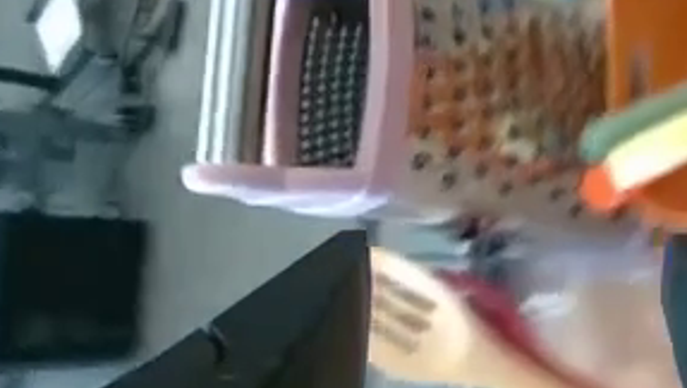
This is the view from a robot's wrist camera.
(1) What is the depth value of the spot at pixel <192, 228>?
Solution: 257.7cm
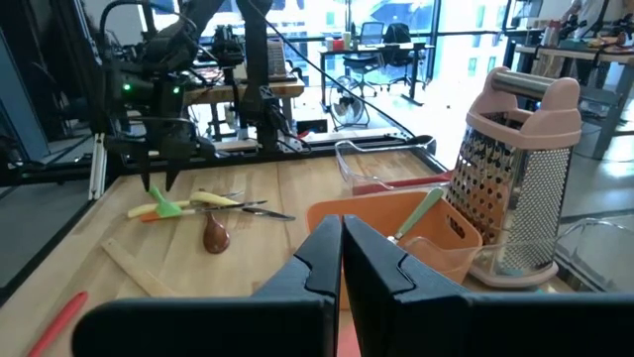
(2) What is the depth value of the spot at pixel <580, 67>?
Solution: 309.9cm
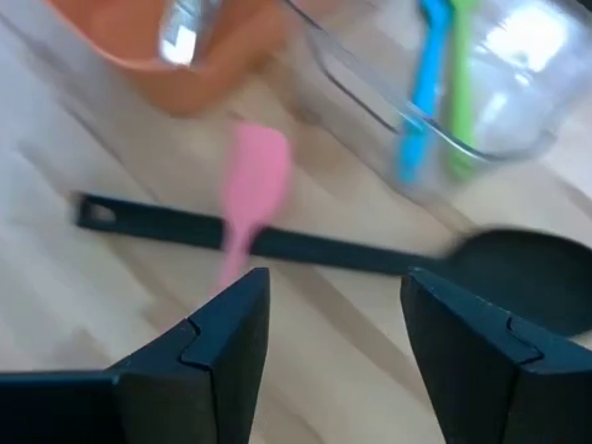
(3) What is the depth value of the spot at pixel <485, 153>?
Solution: 29.1cm
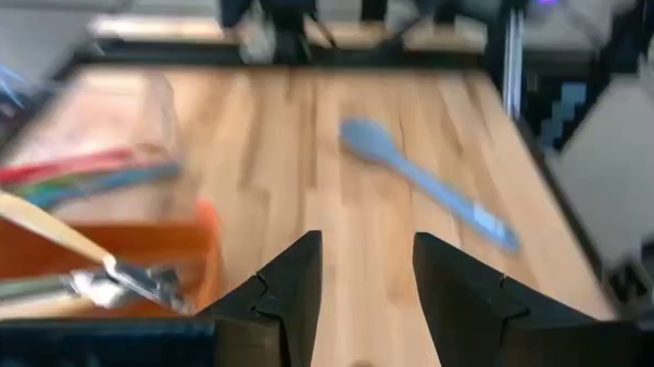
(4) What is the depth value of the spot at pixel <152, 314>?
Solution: 33.3cm
